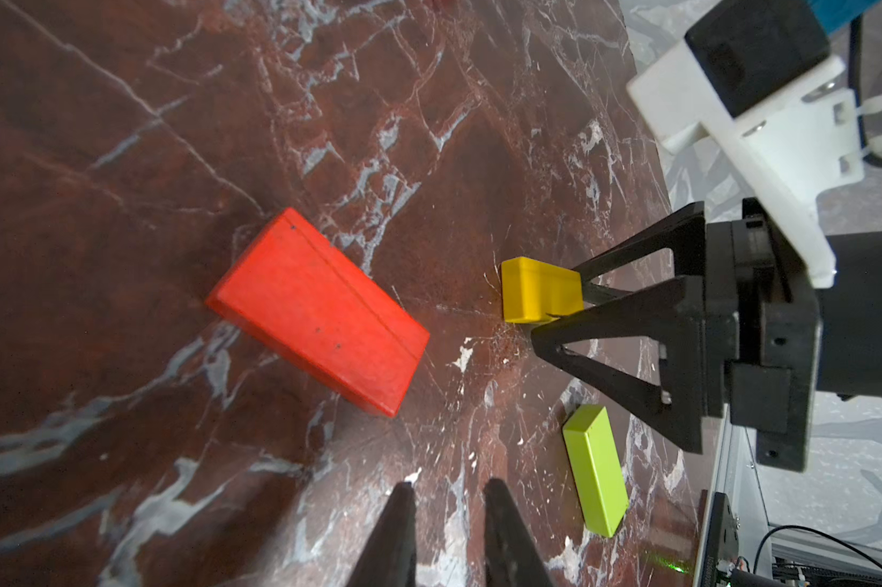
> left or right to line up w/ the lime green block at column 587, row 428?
right
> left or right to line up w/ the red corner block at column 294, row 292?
left
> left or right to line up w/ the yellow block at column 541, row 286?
right
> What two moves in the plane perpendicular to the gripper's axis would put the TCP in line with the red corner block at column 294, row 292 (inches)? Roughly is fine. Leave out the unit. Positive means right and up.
[-2, 2]
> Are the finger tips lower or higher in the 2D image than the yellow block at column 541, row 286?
Lower
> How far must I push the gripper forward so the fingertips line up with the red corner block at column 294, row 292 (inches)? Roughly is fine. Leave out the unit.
1
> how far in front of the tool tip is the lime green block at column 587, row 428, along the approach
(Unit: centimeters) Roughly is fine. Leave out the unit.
8
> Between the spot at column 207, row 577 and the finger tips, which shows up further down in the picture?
The spot at column 207, row 577
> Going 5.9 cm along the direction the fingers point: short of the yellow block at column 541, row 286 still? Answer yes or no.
Yes
